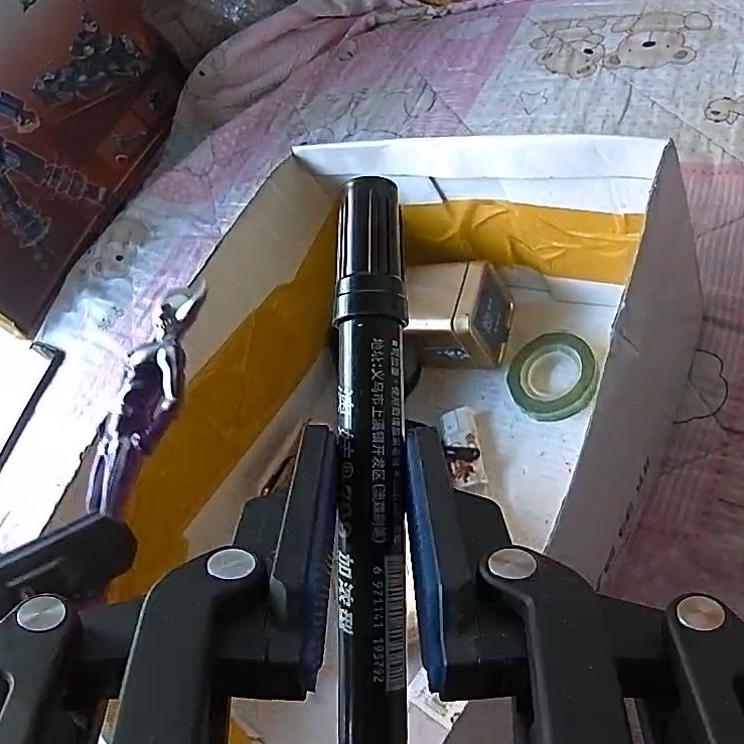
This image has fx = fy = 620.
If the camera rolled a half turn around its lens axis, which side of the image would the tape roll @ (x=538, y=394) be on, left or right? Left.
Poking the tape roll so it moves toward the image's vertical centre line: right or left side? Right.
